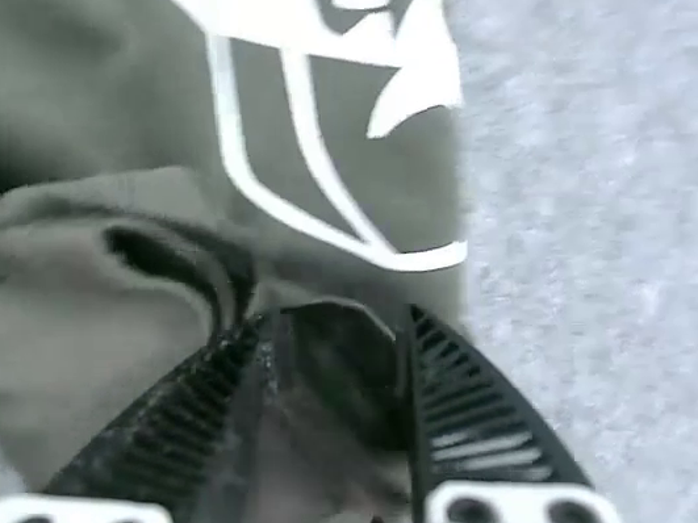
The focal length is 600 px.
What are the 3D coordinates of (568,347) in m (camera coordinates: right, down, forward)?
(0.087, 0.034, 0.246)

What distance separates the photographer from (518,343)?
23.2 centimetres

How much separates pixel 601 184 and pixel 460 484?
168mm

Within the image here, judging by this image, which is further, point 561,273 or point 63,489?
point 561,273

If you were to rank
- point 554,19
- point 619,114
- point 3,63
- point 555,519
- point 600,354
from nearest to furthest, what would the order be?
point 555,519, point 3,63, point 554,19, point 619,114, point 600,354

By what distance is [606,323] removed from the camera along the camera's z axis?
253 millimetres

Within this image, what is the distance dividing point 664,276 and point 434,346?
0.185 meters

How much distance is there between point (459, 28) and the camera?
16.8 cm

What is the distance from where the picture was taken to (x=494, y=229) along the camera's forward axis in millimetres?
204

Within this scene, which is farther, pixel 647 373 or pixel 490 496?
pixel 647 373

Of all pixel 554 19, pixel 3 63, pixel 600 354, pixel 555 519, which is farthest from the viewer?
pixel 600 354

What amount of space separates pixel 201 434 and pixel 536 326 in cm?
16.7

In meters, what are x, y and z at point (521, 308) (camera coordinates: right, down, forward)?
(0.063, 0.017, 0.225)

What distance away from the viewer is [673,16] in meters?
0.206

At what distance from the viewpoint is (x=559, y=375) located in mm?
250

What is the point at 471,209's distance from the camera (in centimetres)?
19.5

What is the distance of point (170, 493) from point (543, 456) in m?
0.053

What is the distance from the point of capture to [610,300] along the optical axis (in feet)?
0.815

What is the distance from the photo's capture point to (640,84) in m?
0.210

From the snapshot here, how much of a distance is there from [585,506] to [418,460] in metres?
0.022

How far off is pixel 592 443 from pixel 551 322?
7.5 cm

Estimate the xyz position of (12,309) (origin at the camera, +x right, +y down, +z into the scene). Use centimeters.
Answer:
(-7.0, 1.0, 12.2)
